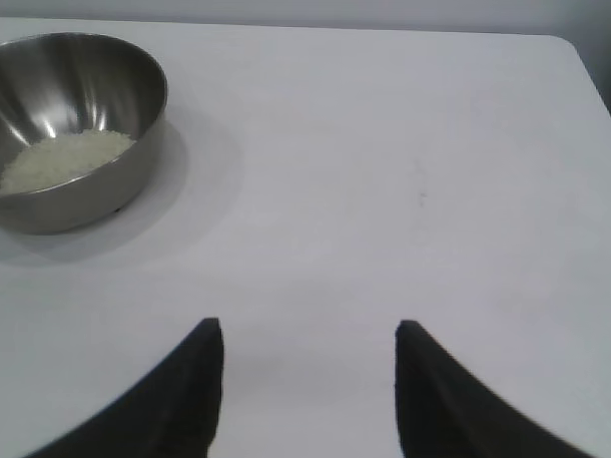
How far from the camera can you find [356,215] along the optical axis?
1.489 ft

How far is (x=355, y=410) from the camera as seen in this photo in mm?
342

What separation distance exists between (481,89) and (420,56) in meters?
0.092

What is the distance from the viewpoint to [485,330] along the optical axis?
1.240 feet

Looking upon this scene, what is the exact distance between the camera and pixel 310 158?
506mm

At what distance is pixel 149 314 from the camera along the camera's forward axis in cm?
39.5

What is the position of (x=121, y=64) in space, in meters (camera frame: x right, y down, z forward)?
(-0.183, -0.164, 0.516)

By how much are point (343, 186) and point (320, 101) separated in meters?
0.136

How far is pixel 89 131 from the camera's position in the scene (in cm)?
53.0

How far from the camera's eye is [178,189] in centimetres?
48.2

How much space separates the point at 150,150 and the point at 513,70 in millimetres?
423

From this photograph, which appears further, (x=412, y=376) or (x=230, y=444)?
(x=230, y=444)

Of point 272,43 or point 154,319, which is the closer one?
point 154,319

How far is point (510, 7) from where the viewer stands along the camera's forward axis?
65.5 cm

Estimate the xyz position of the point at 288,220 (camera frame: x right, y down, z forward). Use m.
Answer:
(-0.015, -0.007, 0.453)

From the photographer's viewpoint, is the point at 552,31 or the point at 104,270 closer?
the point at 104,270

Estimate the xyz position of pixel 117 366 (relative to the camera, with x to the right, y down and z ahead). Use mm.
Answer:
(-132, 97, 368)

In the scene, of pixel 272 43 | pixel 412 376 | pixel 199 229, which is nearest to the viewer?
pixel 412 376

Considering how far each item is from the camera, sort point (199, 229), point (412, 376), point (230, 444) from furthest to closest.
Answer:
point (199, 229)
point (230, 444)
point (412, 376)

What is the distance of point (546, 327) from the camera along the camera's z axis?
1.242ft

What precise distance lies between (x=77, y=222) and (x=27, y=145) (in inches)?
5.70

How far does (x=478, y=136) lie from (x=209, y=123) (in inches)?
10.98

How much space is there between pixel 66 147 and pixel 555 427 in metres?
0.484
